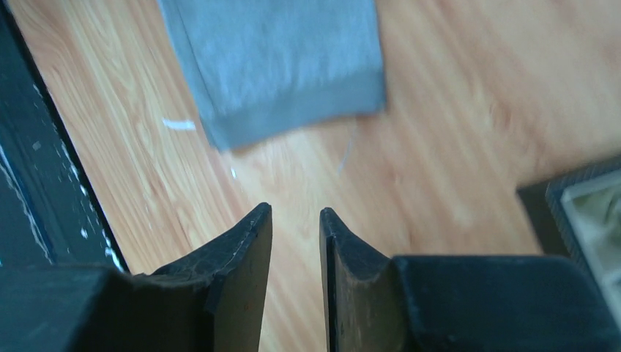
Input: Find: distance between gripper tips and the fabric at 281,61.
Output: Something like 16.8 centimeters.
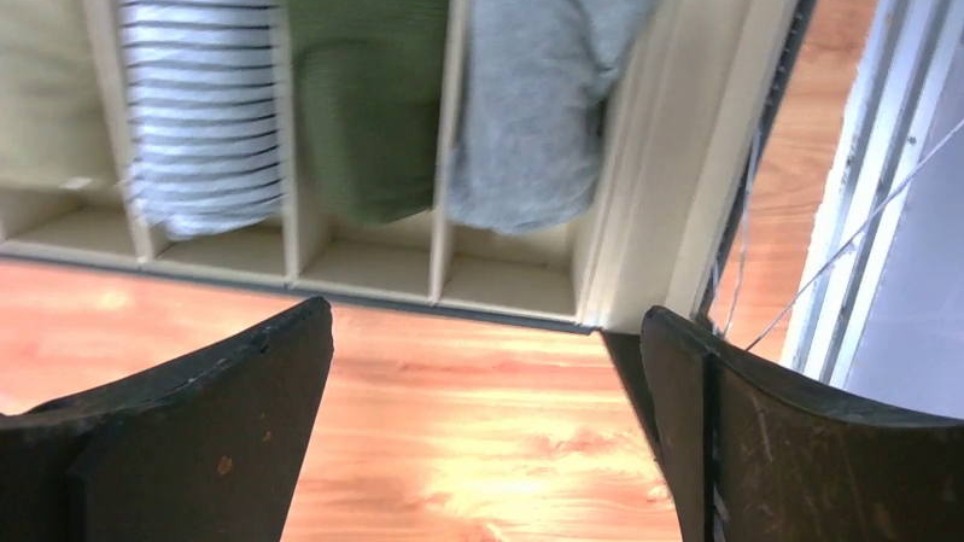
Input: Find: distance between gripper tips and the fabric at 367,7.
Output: Something like 10.1 centimeters.
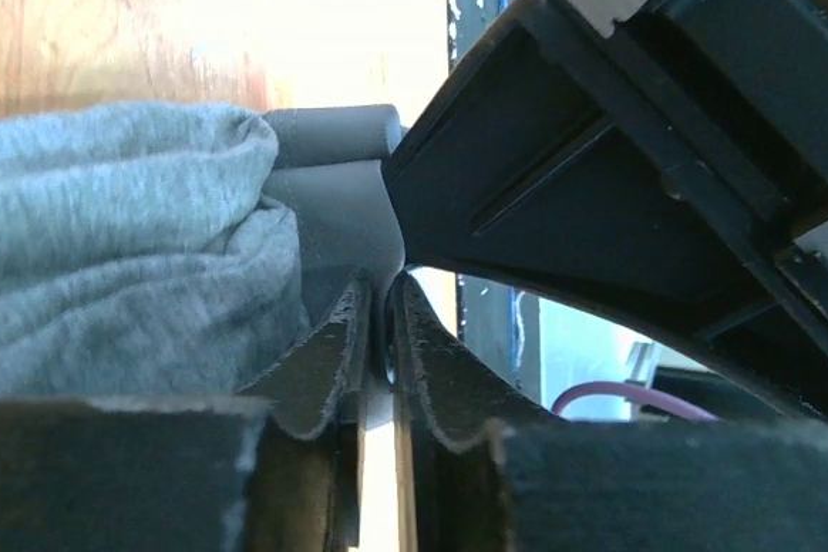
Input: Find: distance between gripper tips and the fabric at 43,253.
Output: Something like 7.6 centimeters.
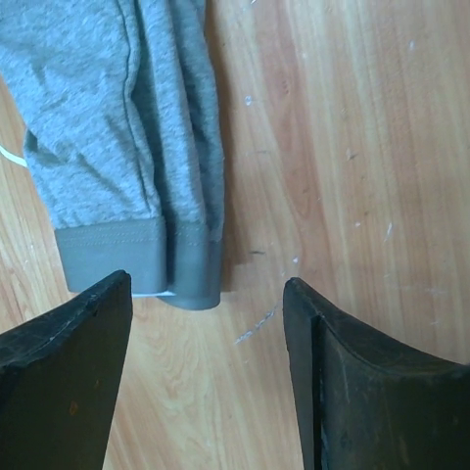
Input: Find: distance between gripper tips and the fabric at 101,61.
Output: Something like 9.4 centimeters.
